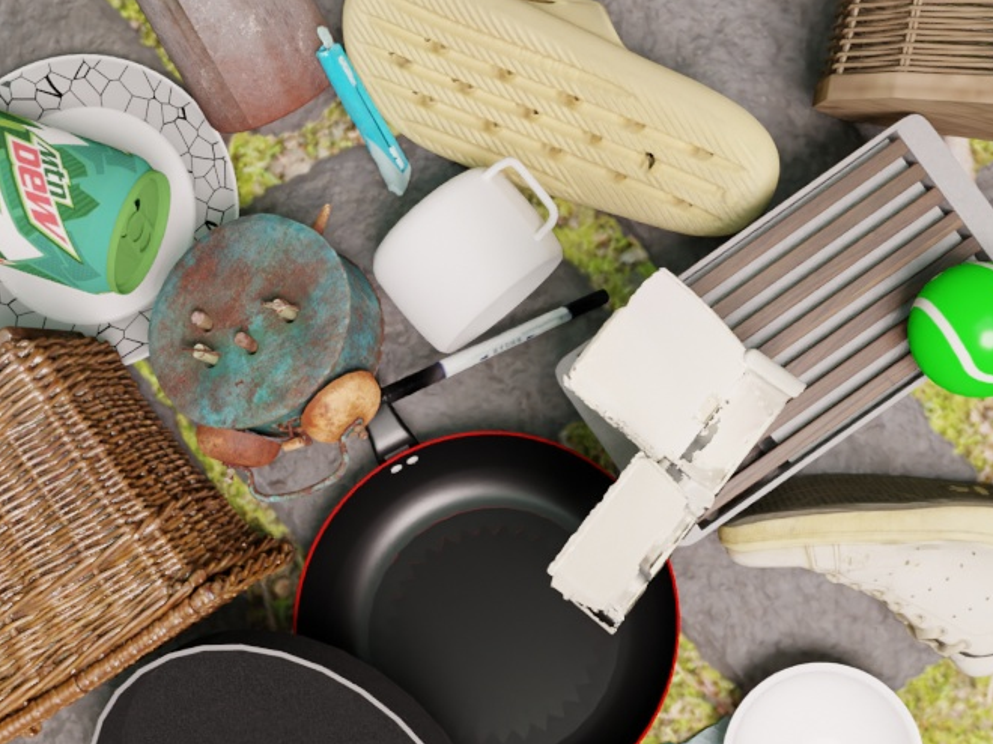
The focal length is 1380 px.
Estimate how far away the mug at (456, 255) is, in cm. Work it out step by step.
Edges: (401, 312), (545, 189)
Physical size across the view ≈ 10.5 cm
Apparent size = √((545 - 401)² + (312 - 189)²) = 189 px
Depth = focal length × physical size / apparent size = 1380 × 10.5 / 189 = 76.7 cm
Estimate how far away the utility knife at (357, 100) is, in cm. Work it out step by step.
Edges: (318, 27), (405, 188)
Physical size across the view ≈ 10.4 cm
Apparent size = √((405 - 318)² + (188 - 27)²) = 183 px
Depth = focal length × physical size / apparent size = 1380 × 10.4 / 183 = 78.4 cm
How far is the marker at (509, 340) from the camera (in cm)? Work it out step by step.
Edges: (381, 396), (608, 294)
Physical size across the view ≈ 14.2 cm
Apparent size = √((608 - 381)² + (396 - 294)²) = 249 px
Depth = focal length × physical size / apparent size = 1380 × 14.2 / 249 = 78.7 cm
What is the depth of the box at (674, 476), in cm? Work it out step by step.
Edges: (755, 349), (559, 592)
Physical size across the view ≈ 13.8 cm
Apparent size = √((755 - 559)² + (592 - 349)²) = 312 px
Depth = focal length × physical size / apparent size = 1380 × 13.8 / 312 = 61.0 cm
